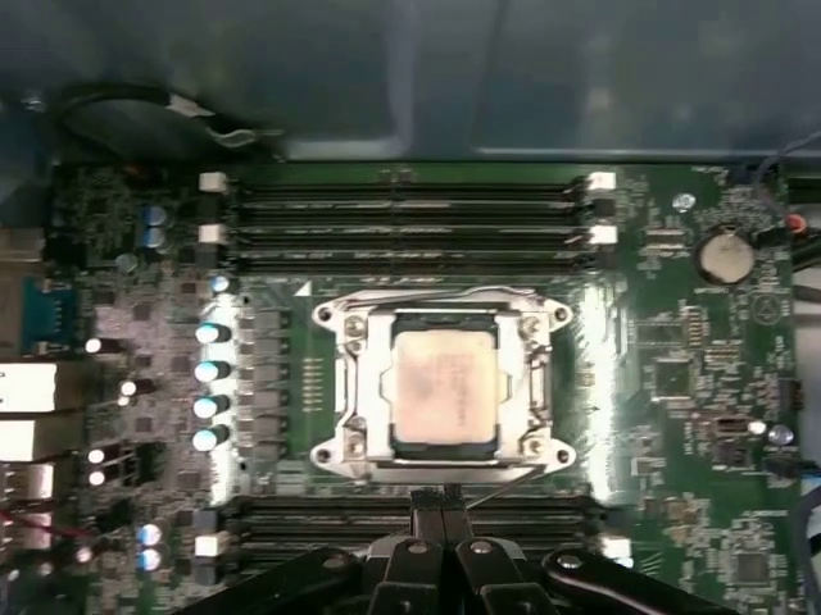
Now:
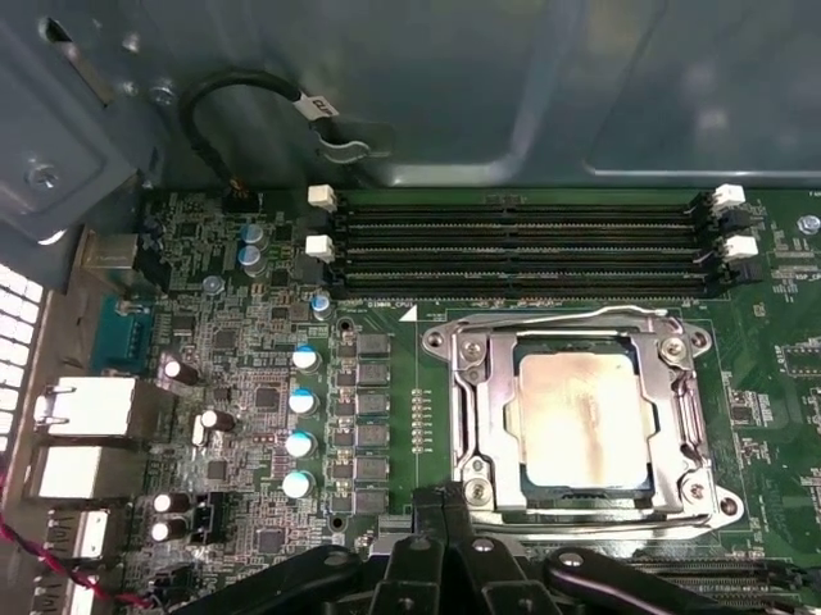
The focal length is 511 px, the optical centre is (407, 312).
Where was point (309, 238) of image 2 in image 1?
[202, 228]
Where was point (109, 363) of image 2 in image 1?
[38, 338]
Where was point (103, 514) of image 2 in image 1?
[48, 466]
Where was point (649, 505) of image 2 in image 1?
[495, 457]
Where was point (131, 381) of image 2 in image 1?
[52, 366]
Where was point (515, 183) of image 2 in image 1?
[407, 158]
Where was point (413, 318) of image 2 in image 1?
[307, 293]
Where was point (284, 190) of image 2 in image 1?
[188, 164]
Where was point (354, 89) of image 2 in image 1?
[223, 93]
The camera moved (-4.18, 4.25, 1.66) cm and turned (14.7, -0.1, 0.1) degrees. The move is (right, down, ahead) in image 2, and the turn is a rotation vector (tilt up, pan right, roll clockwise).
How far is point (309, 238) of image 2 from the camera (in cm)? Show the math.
In image 1: (202, 228)
Lens distortion: small
Without the rotation = (202, 228) rotated by (-14.7, 0.1, -0.1) degrees = (205, 360)
Shift in y = 360 - 238 = 122 px
Pixels from centre = 360 - 312 = 48 px
Depth = (focal length * move down - pixels from centre * move ahead) / shift = (511 * 4.25 - 48 * 1.66) / 122 = (2171.75 - 79.68) / 122 = 2092.07 / 122 = 17.1 cm
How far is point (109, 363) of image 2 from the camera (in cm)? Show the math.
In image 1: (38, 338)
Lens distortion: small
Without the rotation = (38, 338) rotated by (-14.7, 0.1, -0.1) degrees = (22, 475)
Shift in y = 475 - 363 = 112 px
Pixels from centre = 475 - 312 = 163 px
Depth = (focal length * move down - pixels from centre * move ahead) / shift = (511 * 4.25 - 163 * 1.66) / 112 = (2171.75 - 270.58) / 112 = 1901.17 / 112 = 17.0 cm
